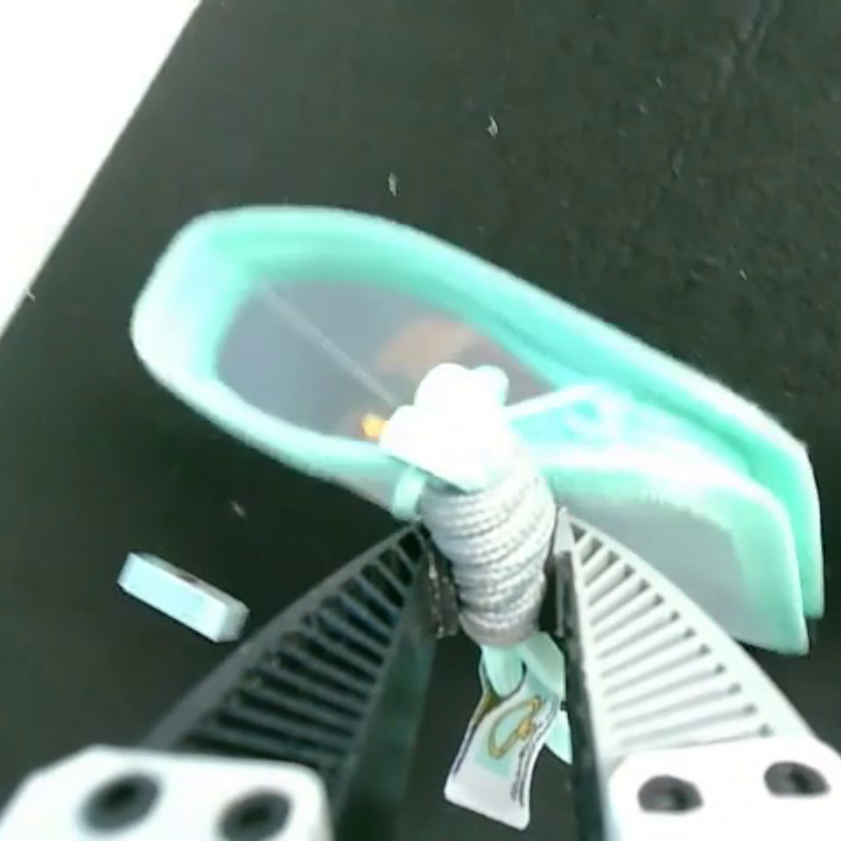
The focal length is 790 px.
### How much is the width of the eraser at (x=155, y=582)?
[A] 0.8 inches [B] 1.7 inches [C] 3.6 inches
A

